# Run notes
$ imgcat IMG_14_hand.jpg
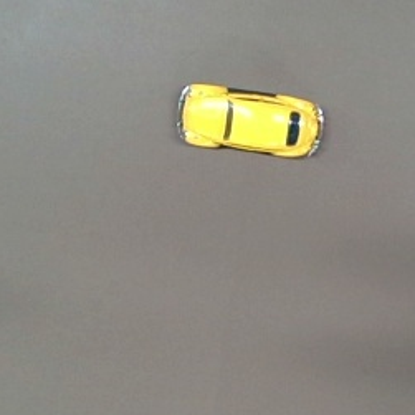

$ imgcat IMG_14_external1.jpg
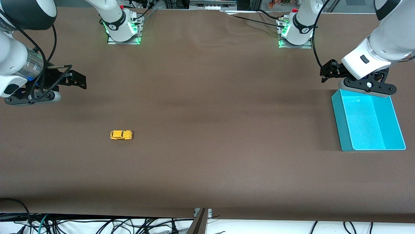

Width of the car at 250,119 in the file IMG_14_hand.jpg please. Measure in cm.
4.5 cm
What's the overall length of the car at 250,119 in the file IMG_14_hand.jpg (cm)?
11.1 cm
